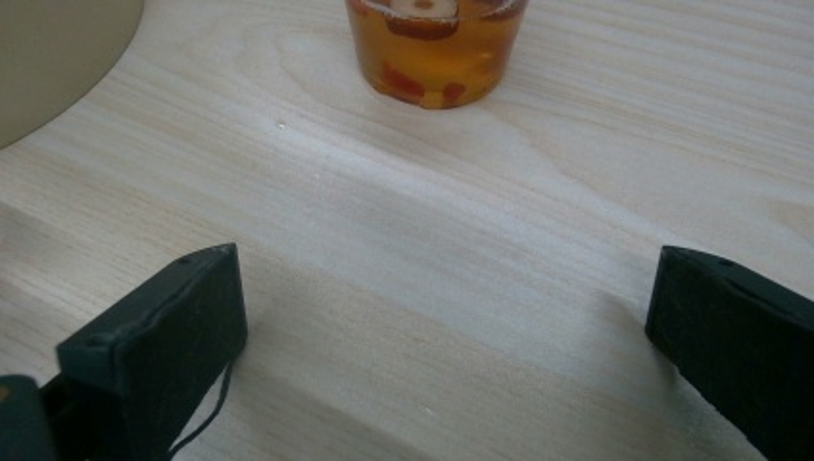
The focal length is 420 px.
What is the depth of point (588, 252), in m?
0.105
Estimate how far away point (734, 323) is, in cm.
6.5
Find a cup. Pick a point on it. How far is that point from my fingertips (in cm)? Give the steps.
Where the fingertips would meet: pixel (439, 254), depth ≈ 11.2 cm
Cup: pixel (436, 48), depth ≈ 10.9 cm
Forward = object depth − fingertip depth = 10.9 − 11.2 = -0.3 cm
Right of the fingertips ≈ -0.1 cm
Down from the fingertips ≈ -5.4 cm
Total distance = √(forward² + right² + down²) = √((-0.3)² + (-0.1)² + (-5.4)²) = 5.4 cm
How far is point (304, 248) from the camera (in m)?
0.107
